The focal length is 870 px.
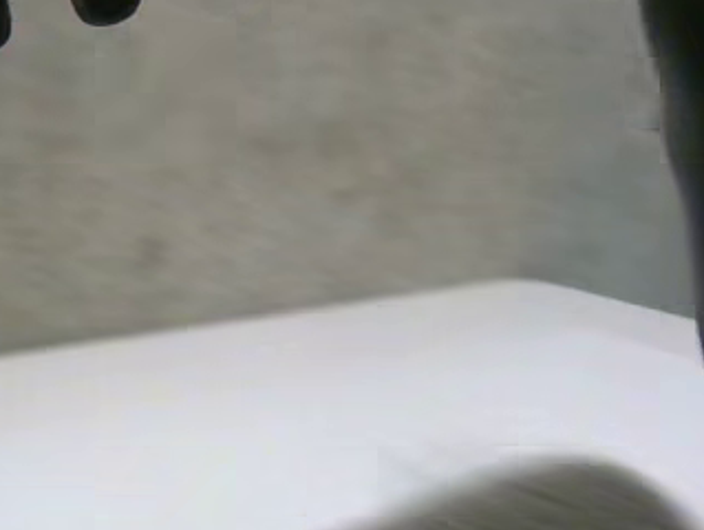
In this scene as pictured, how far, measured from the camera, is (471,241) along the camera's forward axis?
0.94 metres

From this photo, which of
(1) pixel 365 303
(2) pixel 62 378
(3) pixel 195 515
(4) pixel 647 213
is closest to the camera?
(3) pixel 195 515

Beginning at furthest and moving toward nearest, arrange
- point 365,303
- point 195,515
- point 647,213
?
point 647,213 > point 365,303 > point 195,515

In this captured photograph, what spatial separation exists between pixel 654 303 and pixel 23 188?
796mm

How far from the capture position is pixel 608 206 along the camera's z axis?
1.05 m

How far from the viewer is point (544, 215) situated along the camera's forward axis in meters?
0.99

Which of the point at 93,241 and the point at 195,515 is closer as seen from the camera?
the point at 195,515

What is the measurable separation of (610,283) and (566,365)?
43.1cm

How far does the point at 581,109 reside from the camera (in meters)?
1.00

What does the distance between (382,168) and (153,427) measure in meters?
0.41

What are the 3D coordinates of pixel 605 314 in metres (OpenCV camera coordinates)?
(0.231, 0.046, 0.836)

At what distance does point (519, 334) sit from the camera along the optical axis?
0.76m

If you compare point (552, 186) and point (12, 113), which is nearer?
point (12, 113)

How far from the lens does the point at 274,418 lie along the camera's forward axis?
1.827 ft

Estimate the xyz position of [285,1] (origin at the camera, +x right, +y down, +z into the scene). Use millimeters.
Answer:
(-59, -231, 760)

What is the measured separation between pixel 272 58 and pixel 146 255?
8.10 inches

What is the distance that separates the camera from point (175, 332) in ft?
2.45

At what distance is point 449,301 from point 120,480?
475 mm

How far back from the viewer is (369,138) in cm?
84.0

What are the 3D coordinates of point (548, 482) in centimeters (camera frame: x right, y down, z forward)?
(10.3, 11.6, 47.4)

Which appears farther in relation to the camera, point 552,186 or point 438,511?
point 552,186

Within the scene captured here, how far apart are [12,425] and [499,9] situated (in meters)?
0.63

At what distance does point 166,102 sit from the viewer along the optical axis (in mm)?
713
